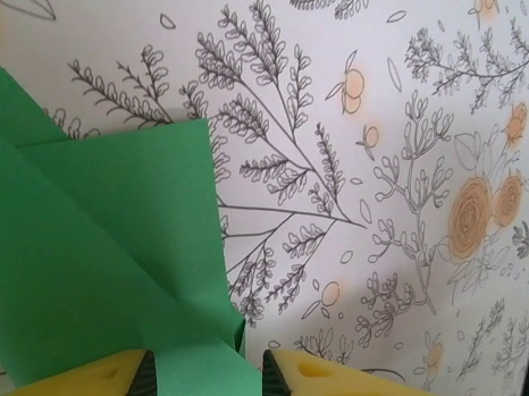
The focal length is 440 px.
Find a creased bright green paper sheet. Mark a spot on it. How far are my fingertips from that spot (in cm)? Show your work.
Where the fingertips would meet: at (209, 367), depth: about 9.4 cm
Creased bright green paper sheet: at (57, 298), depth: about 9.1 cm
Ahead = object depth - fingertip depth = 9.1 - 9.4 = -0.3 cm
Right of the fingertips: about -3.2 cm
Down from the fingertips: about -1.5 cm
Distance = sqrt(ahead^2 + right^2 + down^2) = sqrt((-0.3)^2 + (-3.2)^2 + (-1.5)^2) = 3.5 cm
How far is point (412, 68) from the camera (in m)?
0.156
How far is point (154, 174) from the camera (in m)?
0.100
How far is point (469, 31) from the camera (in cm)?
17.3
